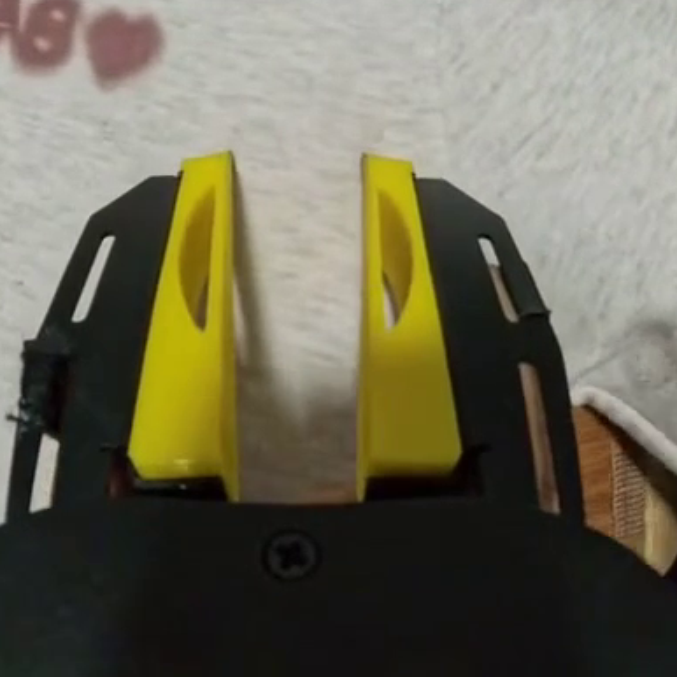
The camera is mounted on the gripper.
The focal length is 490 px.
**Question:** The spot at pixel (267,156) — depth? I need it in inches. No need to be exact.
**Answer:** 6 in

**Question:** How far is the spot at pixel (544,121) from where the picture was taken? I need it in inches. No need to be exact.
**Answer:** 7 in

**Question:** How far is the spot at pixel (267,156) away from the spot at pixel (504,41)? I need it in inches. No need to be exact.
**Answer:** 4 in

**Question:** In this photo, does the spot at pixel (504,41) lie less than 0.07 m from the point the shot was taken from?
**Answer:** no

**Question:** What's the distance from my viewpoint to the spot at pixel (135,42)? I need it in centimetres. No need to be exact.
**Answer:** 16 cm

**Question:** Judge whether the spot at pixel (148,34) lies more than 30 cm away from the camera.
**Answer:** no

